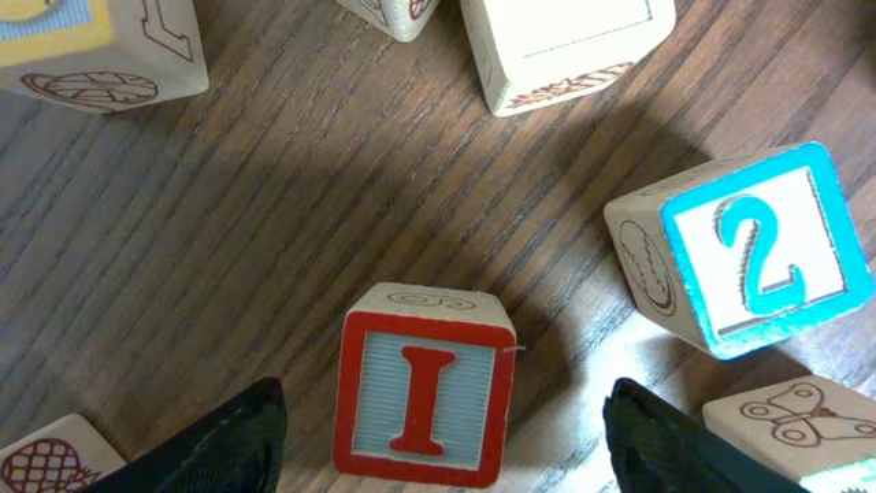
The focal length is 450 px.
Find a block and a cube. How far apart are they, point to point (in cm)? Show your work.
Block: pixel (430, 340), depth ≈ 7.6 cm
Cube: pixel (99, 55), depth ≈ 7.8 cm
Offset in the image plane ≈ 7.7 cm
Depth offset = 7.8 - 7.6 = 0.2 cm
Distance = √(offset in the image plane² + depth offset²) = √(7.7² + 0.2²) = 7.7 cm
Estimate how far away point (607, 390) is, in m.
0.107
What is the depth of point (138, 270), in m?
0.108
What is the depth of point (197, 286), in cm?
10.8
